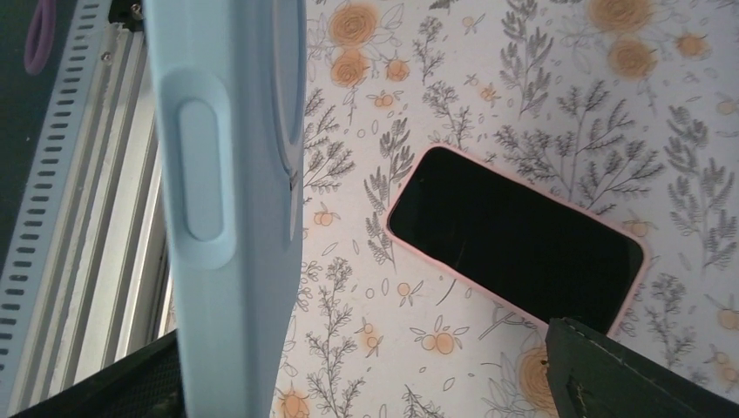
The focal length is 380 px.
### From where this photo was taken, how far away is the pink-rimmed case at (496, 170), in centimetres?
25.5 centimetres

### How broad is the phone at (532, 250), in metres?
0.074 metres

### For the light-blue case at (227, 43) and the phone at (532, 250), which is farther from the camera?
The phone

